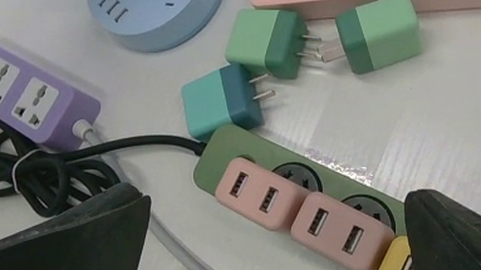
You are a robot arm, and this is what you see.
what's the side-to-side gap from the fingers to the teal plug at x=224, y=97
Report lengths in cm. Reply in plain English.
Measured sideways from the fingers, the position of the teal plug at x=224, y=97 is 3.6 centimetres left.
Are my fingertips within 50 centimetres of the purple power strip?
yes
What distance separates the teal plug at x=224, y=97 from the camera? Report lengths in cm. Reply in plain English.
Measured from the camera, the teal plug at x=224, y=97 is 32.0 centimetres away.
